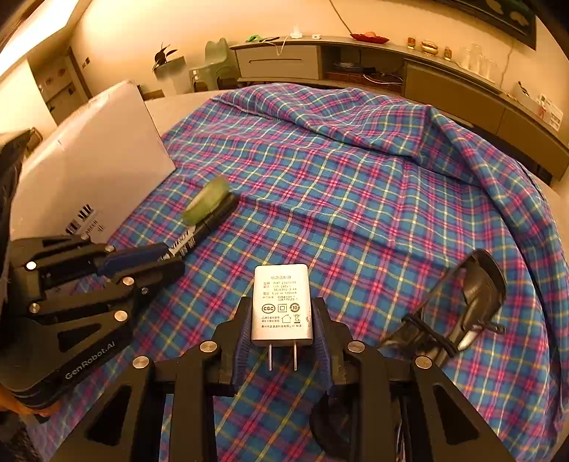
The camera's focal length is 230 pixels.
pixel of the white charger:
<282, 305>
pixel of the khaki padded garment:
not in view
